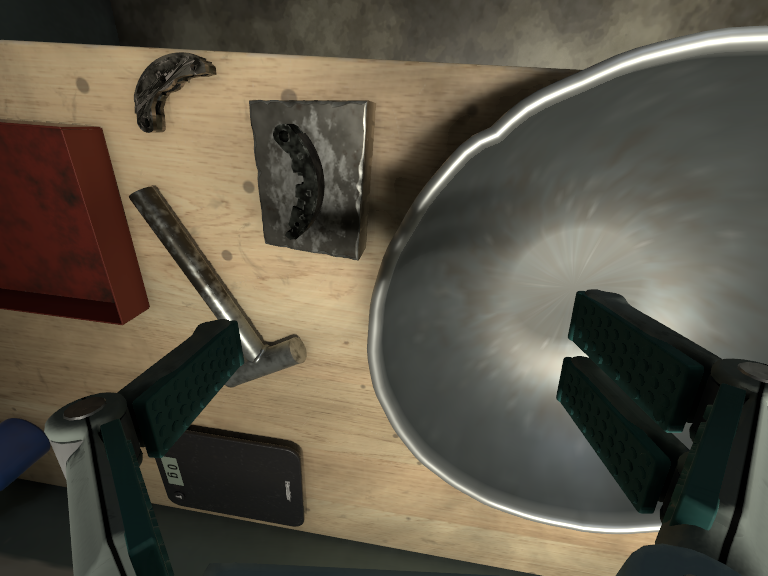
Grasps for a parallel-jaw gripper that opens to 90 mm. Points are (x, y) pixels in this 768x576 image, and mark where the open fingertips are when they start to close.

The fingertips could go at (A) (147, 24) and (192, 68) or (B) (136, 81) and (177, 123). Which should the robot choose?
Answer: B

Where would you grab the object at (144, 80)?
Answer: [[146, 56], [185, 105]]

